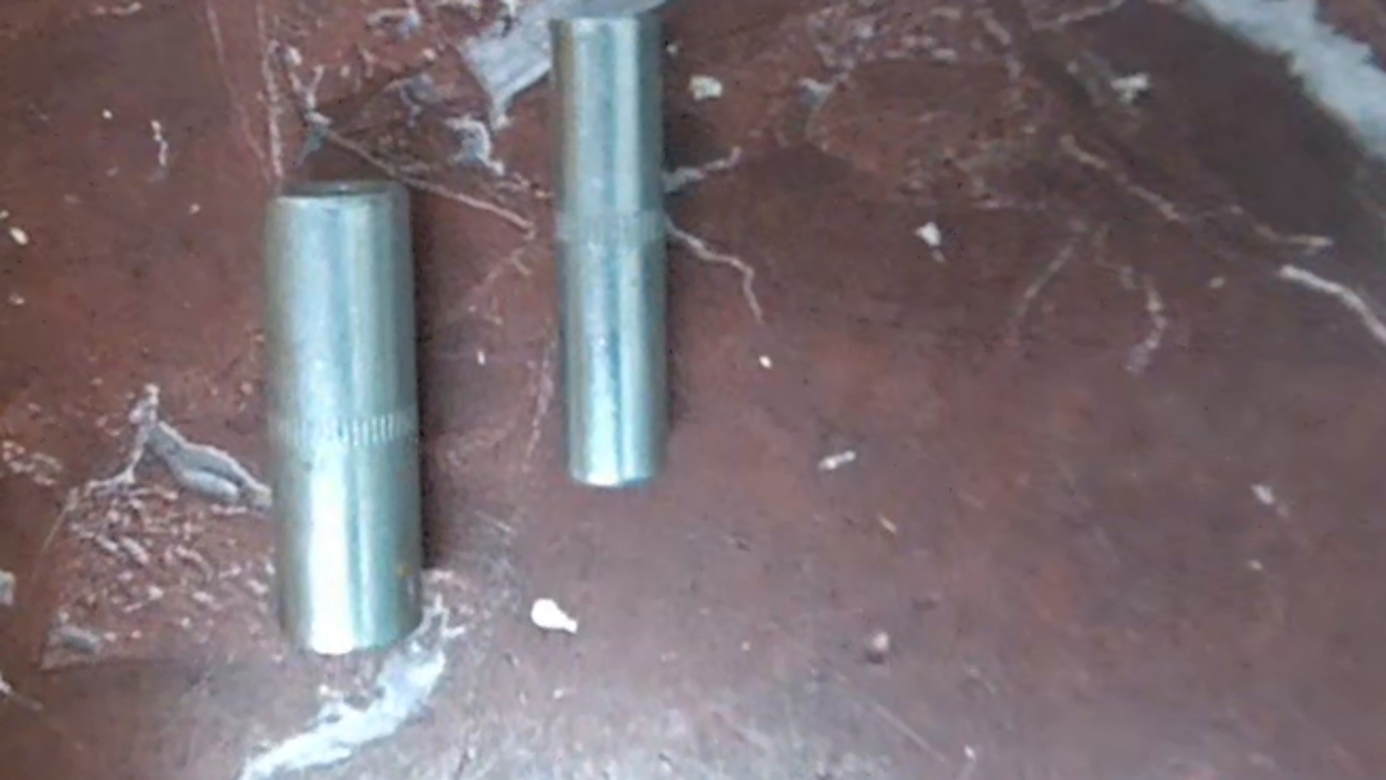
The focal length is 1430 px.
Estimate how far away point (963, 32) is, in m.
0.151
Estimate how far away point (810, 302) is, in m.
0.159
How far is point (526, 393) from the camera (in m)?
0.167
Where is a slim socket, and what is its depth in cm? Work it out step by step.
Pixel: (344, 367)
Endpoints: (334, 184), (354, 652)
Apparent span = √((354 − 334)² + (652 − 184)²) = 468 px
True span ≈ 4.9 cm
Distance from the camera = focal length × true span / apparent span = 1430 × 4.9 / 468 = 15.0 cm
